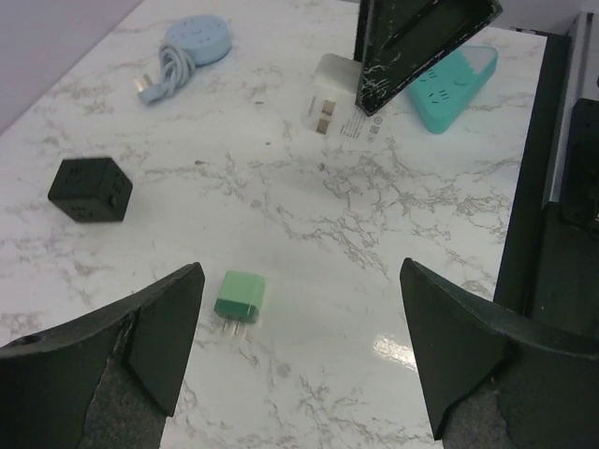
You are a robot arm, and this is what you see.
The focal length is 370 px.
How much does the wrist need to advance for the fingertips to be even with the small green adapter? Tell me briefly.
10.4 centimeters more.
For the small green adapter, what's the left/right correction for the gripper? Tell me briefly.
Close to 6.1 centimeters left.
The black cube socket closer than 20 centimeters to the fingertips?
nope
